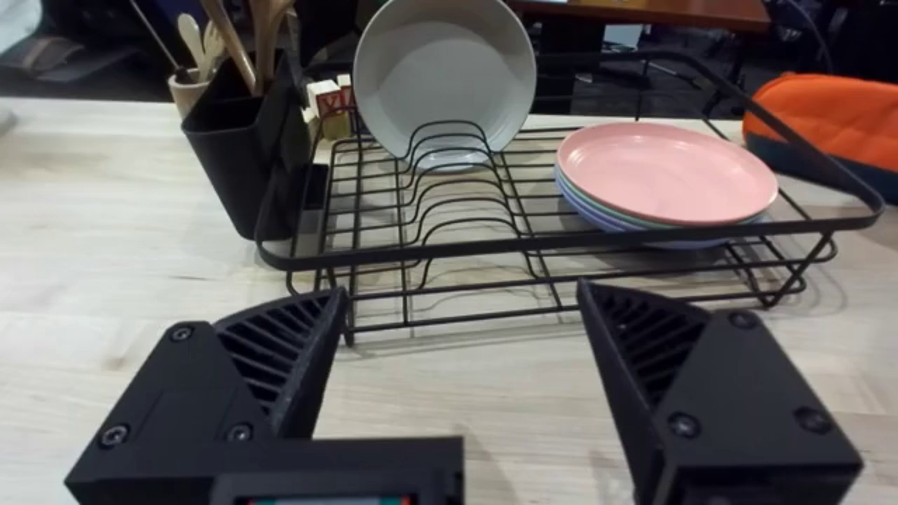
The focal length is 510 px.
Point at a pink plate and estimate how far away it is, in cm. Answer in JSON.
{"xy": [668, 174], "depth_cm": 46.0}
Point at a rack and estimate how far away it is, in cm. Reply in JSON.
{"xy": [410, 216], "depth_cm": 47.6}
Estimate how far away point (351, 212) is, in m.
0.48
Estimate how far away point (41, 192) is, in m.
0.51
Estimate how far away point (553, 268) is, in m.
0.42
